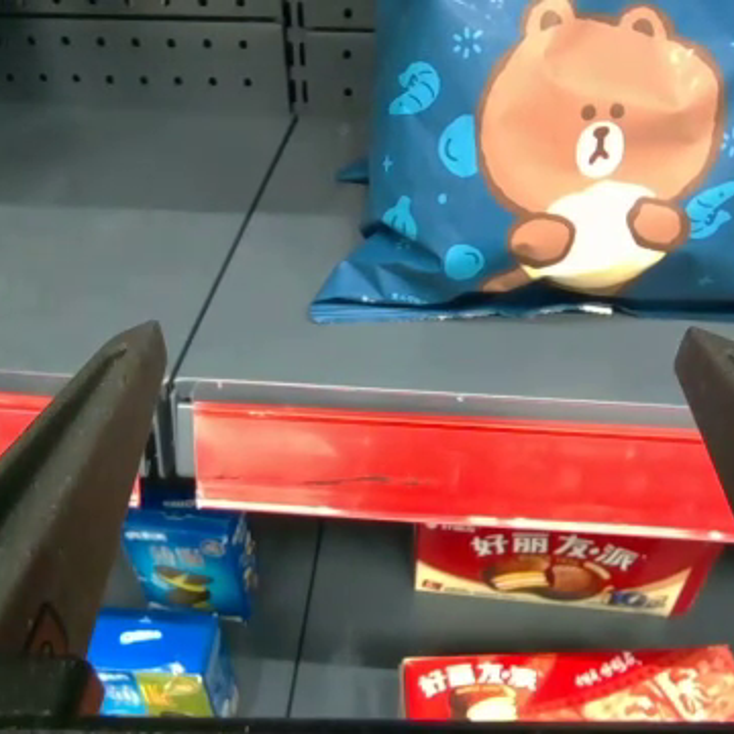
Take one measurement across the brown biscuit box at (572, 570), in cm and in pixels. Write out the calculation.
Actual span ~ 26.7 cm
Edges: (416, 560), (703, 579)
Apparent span = sqrt((703 - 416)**2 + (579 - 560)**2) = 288 px
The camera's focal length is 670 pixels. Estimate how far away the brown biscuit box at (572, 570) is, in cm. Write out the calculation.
Distance from the camera = focal length * actual span / apparent span = 670 * 26.7 / 288 = 62.1 cm
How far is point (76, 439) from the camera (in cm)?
9.0
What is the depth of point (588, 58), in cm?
23.5
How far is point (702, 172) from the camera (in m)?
0.254
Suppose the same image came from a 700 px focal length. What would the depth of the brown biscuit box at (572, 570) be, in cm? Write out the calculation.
Distance from the camera = focal length * actual span / apparent span = 700 * 26.7 / 288 = 64.9 cm
